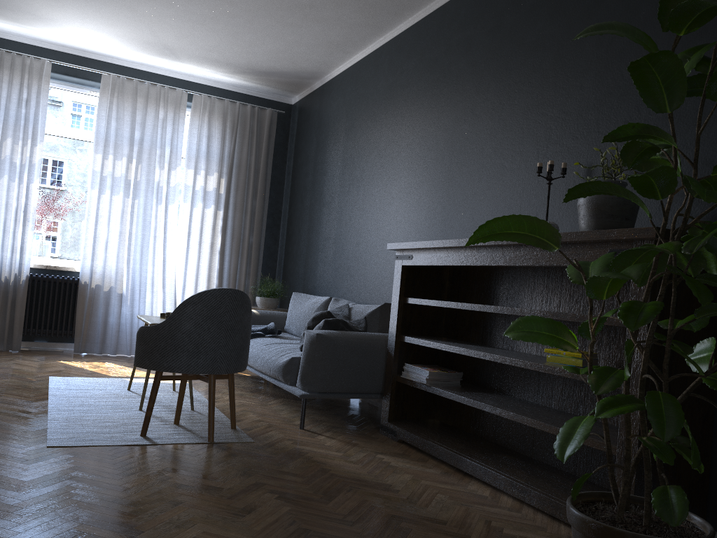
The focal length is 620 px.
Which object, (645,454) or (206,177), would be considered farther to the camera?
(206,177)

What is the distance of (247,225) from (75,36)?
2.42 metres

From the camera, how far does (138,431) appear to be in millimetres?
3305

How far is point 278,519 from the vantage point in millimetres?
2260

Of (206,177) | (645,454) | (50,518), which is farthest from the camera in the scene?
(206,177)

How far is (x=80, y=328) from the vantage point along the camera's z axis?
6099 mm

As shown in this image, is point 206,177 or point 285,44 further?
point 206,177

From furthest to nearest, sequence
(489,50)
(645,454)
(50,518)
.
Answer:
(489,50) → (50,518) → (645,454)

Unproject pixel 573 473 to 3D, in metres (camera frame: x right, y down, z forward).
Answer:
(1.01, 0.91, 2.91)

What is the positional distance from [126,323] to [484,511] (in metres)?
4.67

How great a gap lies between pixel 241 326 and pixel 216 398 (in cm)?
133

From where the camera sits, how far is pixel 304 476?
9.22 feet

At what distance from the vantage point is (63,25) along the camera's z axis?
5.60 meters

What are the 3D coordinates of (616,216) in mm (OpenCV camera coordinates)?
(1038, -250, 2496)

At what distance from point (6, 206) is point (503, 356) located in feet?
16.4

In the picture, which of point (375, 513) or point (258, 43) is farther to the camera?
point (258, 43)

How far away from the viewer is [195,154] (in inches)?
258

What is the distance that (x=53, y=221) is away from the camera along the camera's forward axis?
6317 millimetres

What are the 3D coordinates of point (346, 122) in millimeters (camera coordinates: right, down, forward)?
(-114, -1456, 5771)

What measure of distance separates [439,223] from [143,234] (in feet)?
11.3

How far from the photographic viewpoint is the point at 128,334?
6.23 meters

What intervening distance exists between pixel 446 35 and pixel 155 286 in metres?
3.77

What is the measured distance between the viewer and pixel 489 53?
12.7ft
